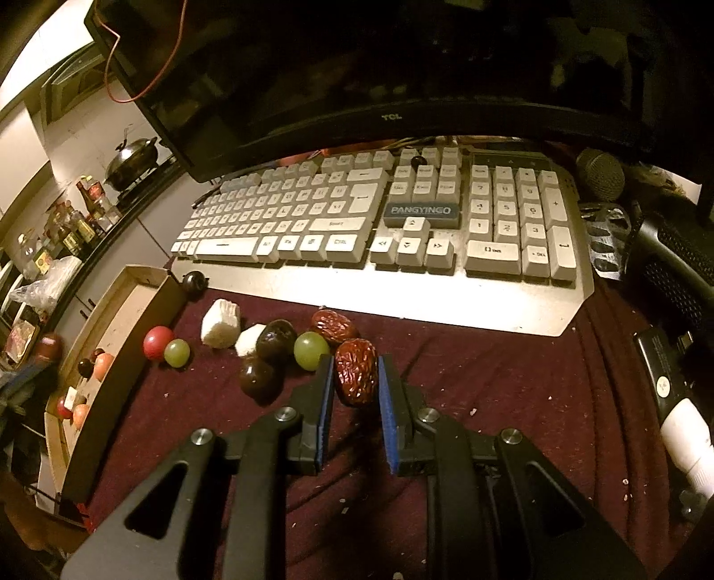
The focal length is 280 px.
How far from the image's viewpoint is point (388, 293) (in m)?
0.175

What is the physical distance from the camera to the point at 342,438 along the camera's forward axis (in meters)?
0.125

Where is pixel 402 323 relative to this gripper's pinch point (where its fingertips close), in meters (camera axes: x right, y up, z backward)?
(0.028, 0.019, -0.031)

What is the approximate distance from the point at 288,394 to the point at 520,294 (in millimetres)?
149

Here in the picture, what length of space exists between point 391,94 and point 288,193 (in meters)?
0.135

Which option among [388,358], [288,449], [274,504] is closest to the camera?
[274,504]

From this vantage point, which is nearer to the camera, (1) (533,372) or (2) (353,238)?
(1) (533,372)

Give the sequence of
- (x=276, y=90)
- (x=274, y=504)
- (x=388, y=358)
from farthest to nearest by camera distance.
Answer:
(x=276, y=90)
(x=388, y=358)
(x=274, y=504)

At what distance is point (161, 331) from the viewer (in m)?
0.195

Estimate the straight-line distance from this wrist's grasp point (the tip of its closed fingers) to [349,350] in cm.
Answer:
1.6

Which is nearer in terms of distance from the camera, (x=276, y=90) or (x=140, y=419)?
(x=140, y=419)

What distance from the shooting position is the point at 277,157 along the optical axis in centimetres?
30.0

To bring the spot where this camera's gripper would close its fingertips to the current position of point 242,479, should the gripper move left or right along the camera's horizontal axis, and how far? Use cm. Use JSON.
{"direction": "left", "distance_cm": 2.7}

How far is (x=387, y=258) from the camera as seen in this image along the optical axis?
0.173 m

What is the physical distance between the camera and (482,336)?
0.453 feet

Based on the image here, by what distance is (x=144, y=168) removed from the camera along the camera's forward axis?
2.830 feet

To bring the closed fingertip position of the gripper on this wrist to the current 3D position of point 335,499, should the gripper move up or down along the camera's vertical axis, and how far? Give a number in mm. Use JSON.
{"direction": "down", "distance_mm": 62}

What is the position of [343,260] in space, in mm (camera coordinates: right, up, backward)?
(-7, 24, -190)

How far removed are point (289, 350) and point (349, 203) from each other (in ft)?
0.414

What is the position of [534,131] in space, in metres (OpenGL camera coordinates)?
(0.154, 0.139, -0.166)

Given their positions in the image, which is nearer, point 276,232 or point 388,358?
point 388,358

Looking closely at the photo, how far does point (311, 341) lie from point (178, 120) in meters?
0.375

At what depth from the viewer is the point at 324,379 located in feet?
0.316

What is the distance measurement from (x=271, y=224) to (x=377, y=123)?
0.138 meters

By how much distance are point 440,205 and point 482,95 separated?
11.0 cm

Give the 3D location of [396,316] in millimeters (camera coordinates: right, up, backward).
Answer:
(25, -14, -166)

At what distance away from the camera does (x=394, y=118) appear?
214 mm
